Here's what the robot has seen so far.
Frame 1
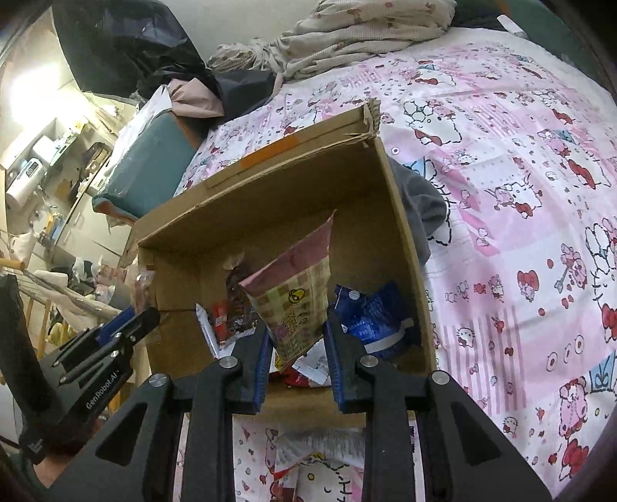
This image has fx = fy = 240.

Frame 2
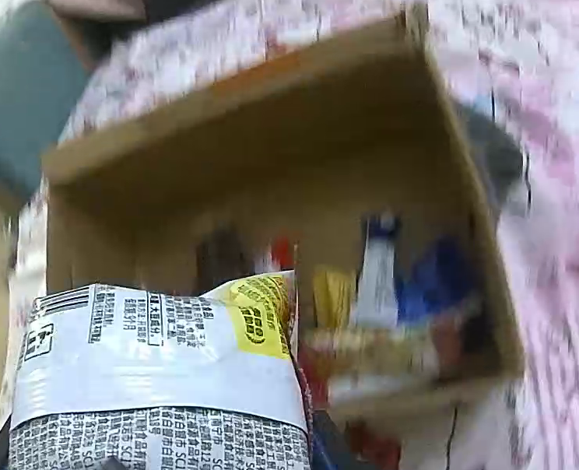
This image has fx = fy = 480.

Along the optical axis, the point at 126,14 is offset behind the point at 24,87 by 0.225 m.
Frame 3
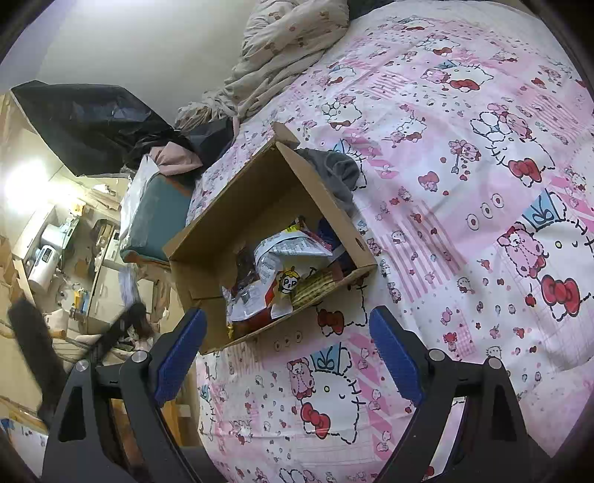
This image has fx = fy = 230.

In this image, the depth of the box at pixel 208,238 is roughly 0.379 m.
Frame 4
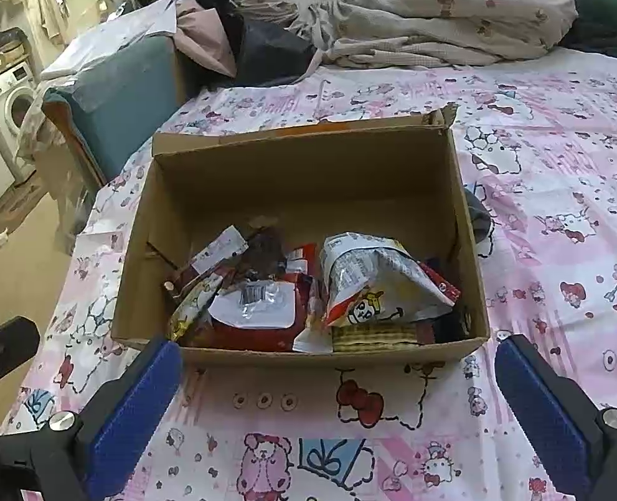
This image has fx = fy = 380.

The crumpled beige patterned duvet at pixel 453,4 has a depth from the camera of 0.801 m.
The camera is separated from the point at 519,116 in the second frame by 0.378 m.
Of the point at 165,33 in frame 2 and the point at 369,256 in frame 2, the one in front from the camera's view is the point at 369,256 in frame 2.
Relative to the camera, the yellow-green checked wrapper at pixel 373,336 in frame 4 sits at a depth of 0.287 m.
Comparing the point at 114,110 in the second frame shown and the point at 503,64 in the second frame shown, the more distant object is the point at 114,110 in the second frame shown.
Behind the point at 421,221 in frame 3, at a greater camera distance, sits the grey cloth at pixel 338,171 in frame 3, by 0.095 m.
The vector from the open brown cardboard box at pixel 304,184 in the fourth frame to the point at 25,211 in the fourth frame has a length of 2.302 m.
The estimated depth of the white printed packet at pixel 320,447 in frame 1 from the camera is 0.141 m.
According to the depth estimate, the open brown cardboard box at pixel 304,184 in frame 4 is 0.384 m from the camera.
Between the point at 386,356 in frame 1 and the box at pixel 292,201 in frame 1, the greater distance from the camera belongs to the box at pixel 292,201 in frame 1.
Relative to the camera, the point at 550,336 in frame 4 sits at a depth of 0.290 m.
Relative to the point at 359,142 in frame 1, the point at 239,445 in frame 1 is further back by 0.090 m.
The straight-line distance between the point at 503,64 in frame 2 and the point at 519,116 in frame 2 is 0.074 m.
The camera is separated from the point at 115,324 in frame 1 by 0.159 m.
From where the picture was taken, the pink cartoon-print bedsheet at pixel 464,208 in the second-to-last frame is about 0.199 m away.
